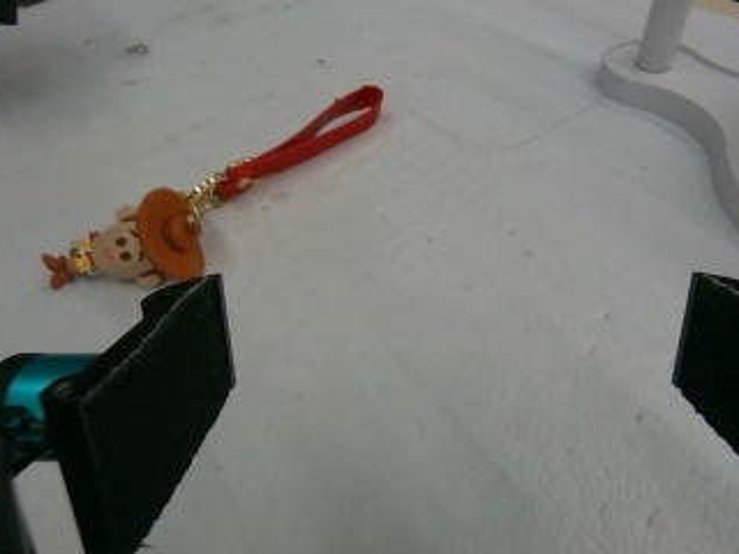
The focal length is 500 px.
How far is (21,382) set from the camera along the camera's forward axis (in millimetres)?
72

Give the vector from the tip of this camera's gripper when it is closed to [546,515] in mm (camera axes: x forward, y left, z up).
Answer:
(34, -37, -64)

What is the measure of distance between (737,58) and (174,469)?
0.383 m

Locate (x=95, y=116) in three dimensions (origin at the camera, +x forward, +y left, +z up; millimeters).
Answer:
(335, 177, 104)

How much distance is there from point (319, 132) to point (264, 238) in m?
0.078

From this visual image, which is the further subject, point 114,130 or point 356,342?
point 114,130

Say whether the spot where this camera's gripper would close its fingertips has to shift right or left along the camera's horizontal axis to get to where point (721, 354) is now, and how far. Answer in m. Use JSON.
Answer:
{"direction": "right", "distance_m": 0.044}

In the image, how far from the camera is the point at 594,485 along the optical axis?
149mm

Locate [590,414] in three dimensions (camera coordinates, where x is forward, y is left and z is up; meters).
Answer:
(0.164, -0.074, -0.046)

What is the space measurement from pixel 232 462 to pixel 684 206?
0.723 ft

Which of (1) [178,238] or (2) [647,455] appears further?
(1) [178,238]

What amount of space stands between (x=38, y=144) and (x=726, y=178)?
383mm

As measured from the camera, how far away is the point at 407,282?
0.693ft

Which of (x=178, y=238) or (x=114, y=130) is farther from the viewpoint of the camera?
(x=114, y=130)

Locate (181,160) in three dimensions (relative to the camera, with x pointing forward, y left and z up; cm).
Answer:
(29.0, 10.6, 6.6)

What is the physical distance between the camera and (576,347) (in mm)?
181

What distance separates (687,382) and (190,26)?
0.452 metres

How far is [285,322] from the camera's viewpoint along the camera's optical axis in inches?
8.07

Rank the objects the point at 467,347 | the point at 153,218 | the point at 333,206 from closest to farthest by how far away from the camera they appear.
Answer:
the point at 467,347, the point at 153,218, the point at 333,206

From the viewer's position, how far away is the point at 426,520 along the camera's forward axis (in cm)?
14.9

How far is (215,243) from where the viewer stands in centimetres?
24.0

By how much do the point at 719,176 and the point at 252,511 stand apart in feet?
0.808

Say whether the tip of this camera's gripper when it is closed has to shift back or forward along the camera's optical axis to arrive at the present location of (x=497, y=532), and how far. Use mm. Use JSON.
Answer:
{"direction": "forward", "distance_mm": 33}

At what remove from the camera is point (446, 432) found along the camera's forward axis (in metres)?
0.166

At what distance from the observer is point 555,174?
0.248 meters

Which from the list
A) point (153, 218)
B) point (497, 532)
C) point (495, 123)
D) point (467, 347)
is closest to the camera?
point (497, 532)

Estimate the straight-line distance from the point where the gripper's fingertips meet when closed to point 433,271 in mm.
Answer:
103
